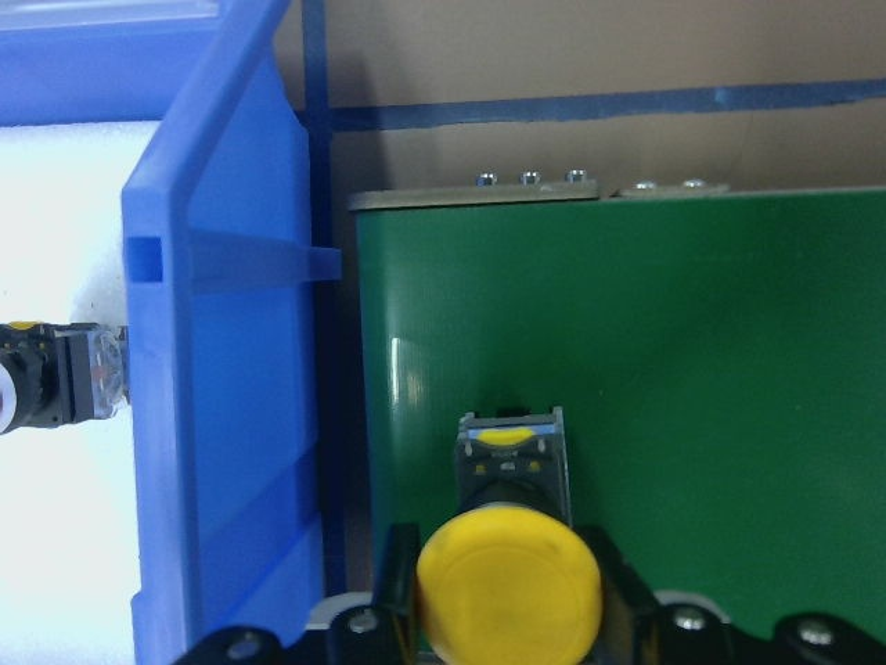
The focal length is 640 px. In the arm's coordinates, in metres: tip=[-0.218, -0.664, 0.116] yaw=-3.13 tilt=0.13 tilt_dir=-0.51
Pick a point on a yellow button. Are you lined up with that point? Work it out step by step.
Yellow button: pixel (508, 578)
Spot straight below the gripper: (502, 504)
Error right in the image ≈ 0.004 m
Error up in the image ≈ 0.011 m, after correcting for the viewing angle (in raw pixels, the point is below the landing spot)
Image right, in the arm's axes = (cos(yaw), sin(yaw)) = (cos(-3.13), sin(-3.13)) = (-1.000, -0.012)
Image up, in the arm's axes = (-sin(yaw), cos(yaw)) = (0.012, -1.000)
Move = error right × image right + error up × image up = 0.004 × (-1.000, -0.012) + 0.011 × (0.012, -1.000) = (-0.004, -0.011) m
New position = tip + move = (-0.218, -0.664) + (-0.004, -0.011) = (-0.222, -0.675) m
Length of the move = √((-0.004)² + (-0.011)²) = 0.012 m
Lined up (within 0.02 m)? 0.012 < 0.02, so yes
